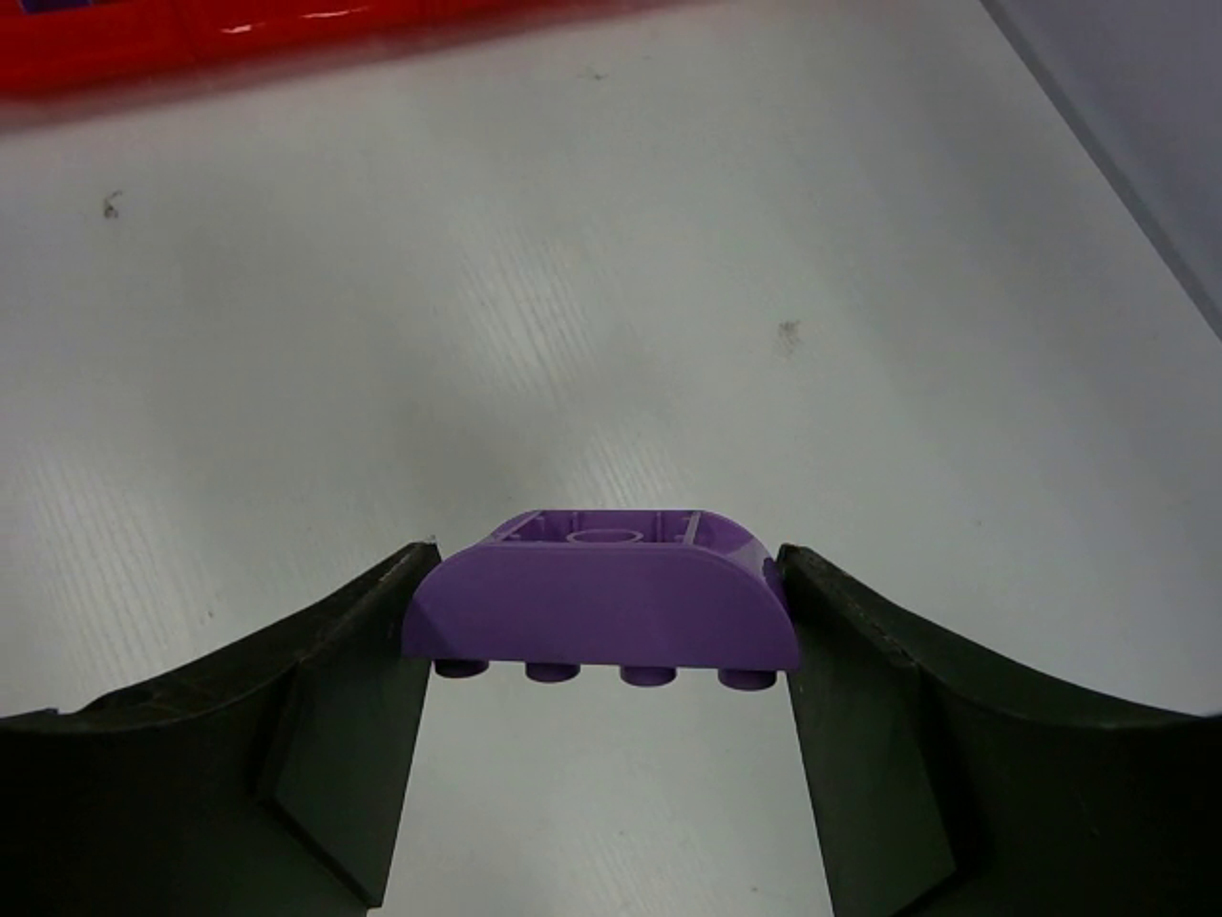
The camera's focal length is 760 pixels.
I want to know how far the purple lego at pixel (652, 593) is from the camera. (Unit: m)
Approximately 0.113 meters.
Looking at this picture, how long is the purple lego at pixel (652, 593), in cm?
Approximately 5.7 centimeters.
